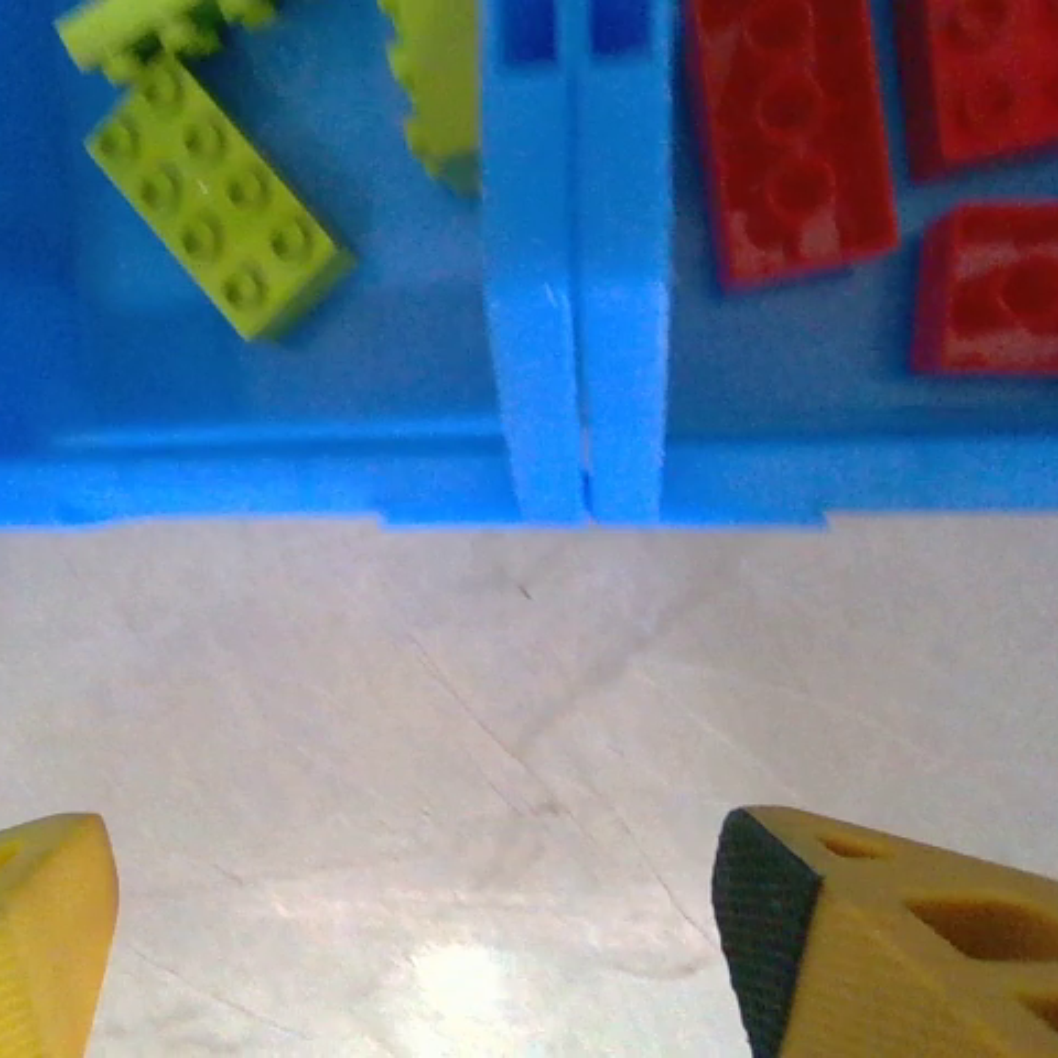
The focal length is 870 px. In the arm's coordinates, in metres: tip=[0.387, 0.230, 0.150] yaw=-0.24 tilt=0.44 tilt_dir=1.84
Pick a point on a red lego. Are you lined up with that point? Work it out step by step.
Red lego: pixel (781, 67)
Going straight down, the gripper lands at: (531, 629)
Offset right in the image ≈ 0.053 m
Offset up in the image ≈ 0.122 m
Image right, in the arm's axes = (cos(yaw), sin(yaw)) = (cos(-0.24), sin(-0.24)) = (0.971, -0.238)
Image up, in the arm's axes = (-sin(yaw), cos(yaw)) = (0.238, 0.971)
Move = offset right × image right + offset up × image up = 0.053 × (0.971, -0.238) + 0.122 × (0.238, 0.971) = (0.080, 0.106) m
Target = tip + move = (0.387, 0.230) + (0.080, 0.106) = (0.467, 0.336) m
Length of the move = √(0.080² + 0.106²) = 0.133 m
Lined up (within 0.02 m)? 0.133 ≥ 0.02, so no
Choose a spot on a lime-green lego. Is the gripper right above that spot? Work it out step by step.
Lime-green lego: pixel (219, 208)
Going straight down, the gripper lands at: (531, 629)
Offset right in the image ≈ -0.071 m
Offset up in the image ≈ 0.104 m
Image right, in the arm's axes = (cos(yaw), sin(yaw)) = (cos(-0.24), sin(-0.24)) = (0.971, -0.238)
Image up, in the arm's axes = (-sin(yaw), cos(yaw)) = (0.238, 0.971)
Move = offset right × image right + offset up × image up = -0.071 × (0.971, -0.238) + 0.104 × (0.238, 0.971) = (-0.044, 0.118) m
Target = tip + move = (0.387, 0.230) + (-0.044, 0.118) = (0.343, 0.348) m
Length of the move = √((-0.044)² + 0.118²) = 0.126 m
Lined up (within 0.02 m)? 0.126 ≥ 0.02, so no
